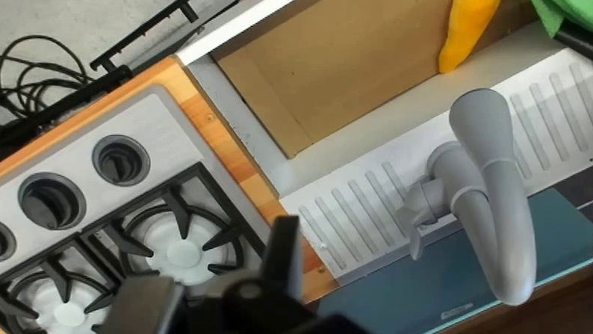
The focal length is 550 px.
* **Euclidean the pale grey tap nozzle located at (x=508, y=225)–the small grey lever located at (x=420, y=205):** 131 mm
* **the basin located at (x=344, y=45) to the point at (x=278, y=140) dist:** 125 mm
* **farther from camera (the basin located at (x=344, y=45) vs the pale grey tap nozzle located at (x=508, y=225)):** The basin
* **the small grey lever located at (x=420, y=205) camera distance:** 448 mm
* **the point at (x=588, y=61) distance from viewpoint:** 447 mm
